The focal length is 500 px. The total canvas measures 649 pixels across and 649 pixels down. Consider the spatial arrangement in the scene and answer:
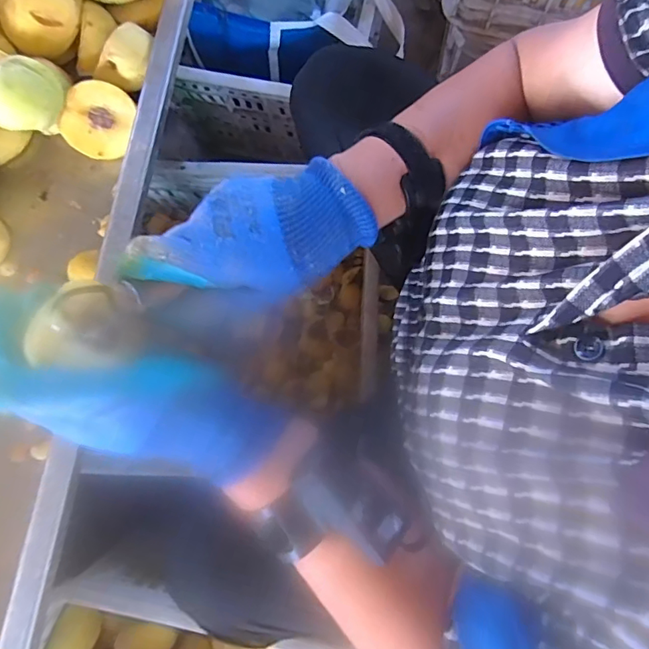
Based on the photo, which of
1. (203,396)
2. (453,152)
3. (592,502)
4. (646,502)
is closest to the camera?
(646,502)

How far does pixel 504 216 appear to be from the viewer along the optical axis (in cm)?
26.7

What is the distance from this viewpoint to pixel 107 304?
302 millimetres

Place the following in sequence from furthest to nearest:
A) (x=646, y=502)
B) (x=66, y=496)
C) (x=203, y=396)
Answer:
(x=66, y=496)
(x=203, y=396)
(x=646, y=502)

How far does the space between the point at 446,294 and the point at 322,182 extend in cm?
10.6

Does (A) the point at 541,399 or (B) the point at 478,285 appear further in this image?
(B) the point at 478,285

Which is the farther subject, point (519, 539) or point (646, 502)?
point (519, 539)

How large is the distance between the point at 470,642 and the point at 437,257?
0.213 meters

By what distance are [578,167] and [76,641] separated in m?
0.710

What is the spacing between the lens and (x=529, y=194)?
0.876 feet

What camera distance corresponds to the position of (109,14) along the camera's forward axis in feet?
1.481

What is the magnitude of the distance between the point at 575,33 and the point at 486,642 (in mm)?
348

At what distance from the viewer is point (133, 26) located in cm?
44.3

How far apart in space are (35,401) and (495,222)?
10.08 inches

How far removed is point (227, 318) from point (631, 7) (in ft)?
0.938

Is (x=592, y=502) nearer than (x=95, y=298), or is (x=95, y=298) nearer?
(x=592, y=502)

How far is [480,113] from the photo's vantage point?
0.335m

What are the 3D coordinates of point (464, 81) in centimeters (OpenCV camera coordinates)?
(10.6, -18.2, 34.4)

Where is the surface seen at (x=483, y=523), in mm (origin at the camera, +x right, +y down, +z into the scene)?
(84, 99, 274)

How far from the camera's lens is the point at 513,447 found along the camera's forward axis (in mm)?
244

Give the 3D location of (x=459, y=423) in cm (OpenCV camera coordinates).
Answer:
(7.2, 4.9, 27.1)

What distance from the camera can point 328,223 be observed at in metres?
0.315

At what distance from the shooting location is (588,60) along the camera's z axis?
264 mm
